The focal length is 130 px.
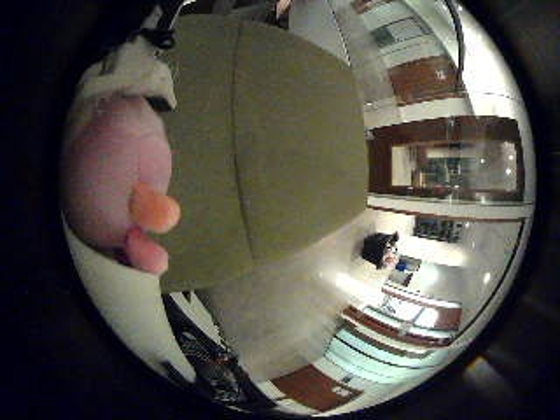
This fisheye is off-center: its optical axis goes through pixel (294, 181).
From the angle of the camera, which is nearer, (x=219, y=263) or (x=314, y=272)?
(x=219, y=263)

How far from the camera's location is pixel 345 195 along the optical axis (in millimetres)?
474

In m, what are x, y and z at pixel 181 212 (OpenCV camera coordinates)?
(-0.214, 0.064, 0.187)

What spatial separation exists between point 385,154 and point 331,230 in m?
1.366

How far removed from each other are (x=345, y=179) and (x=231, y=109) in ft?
1.377

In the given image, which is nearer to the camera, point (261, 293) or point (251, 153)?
point (251, 153)

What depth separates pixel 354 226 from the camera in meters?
1.358

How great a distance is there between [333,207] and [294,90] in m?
0.386

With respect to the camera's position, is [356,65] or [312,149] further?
[356,65]

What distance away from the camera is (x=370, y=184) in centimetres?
150.4

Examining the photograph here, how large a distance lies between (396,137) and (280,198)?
1.572m

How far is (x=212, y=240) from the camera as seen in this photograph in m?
0.221

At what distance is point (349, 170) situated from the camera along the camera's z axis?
1.571ft

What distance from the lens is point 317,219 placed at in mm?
392

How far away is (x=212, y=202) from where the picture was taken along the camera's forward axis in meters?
0.223

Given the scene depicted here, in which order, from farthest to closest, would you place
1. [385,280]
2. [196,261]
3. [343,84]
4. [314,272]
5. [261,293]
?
[385,280] → [314,272] → [261,293] → [343,84] → [196,261]

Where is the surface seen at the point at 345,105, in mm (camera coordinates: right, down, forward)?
(197, -290, 464)

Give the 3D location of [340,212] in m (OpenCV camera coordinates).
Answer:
(0.162, 0.128, 0.461)

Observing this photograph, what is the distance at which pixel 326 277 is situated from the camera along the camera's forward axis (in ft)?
3.691

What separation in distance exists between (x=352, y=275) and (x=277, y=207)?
190.8cm

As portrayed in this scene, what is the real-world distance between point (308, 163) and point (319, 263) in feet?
3.581

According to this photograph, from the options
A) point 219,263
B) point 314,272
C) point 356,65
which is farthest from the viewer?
point 356,65

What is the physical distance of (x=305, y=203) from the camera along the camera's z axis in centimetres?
35.8
